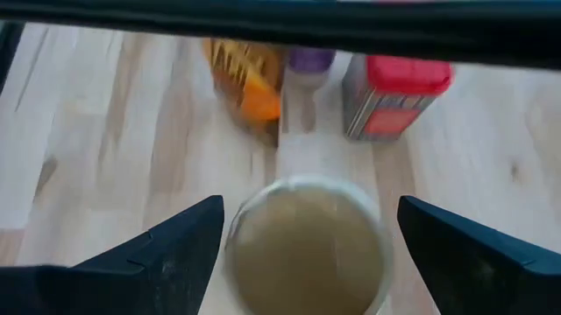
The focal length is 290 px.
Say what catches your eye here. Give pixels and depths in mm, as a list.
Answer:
- tan-lidded jar (306, 245): 101 mm

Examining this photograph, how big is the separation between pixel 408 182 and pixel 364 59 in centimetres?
10.4

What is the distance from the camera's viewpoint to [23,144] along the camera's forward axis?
0.231m

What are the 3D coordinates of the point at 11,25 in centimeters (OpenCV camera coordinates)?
(-26.1, -12.7, 27.0)

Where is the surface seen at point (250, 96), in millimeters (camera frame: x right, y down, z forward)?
(-20, -37, 167)

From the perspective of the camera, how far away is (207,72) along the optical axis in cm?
25.3

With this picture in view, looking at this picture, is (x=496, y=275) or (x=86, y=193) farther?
(x=86, y=193)

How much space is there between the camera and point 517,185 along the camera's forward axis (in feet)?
0.710

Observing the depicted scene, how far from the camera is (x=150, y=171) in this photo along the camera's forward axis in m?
0.223

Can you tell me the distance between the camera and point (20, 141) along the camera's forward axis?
0.232 m

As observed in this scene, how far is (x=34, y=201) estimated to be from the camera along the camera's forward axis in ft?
0.708

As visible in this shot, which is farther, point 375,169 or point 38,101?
point 38,101

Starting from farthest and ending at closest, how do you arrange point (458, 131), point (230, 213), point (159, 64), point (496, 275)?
point (159, 64) > point (458, 131) > point (230, 213) > point (496, 275)

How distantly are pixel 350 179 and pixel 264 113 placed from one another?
8.8 cm

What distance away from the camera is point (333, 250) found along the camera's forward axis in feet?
0.325

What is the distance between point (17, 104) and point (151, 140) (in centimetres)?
12.7

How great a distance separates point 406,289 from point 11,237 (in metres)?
0.287

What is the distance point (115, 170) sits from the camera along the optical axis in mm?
223
